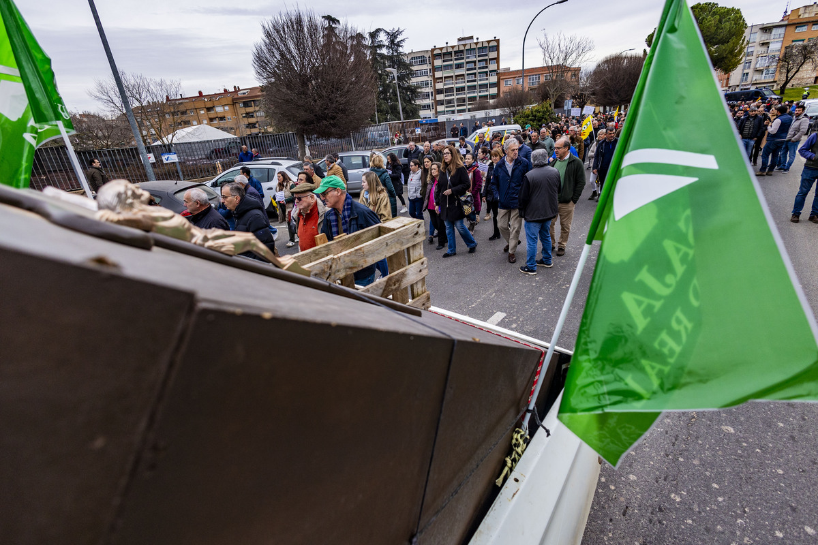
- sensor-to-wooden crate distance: 3.53 m.
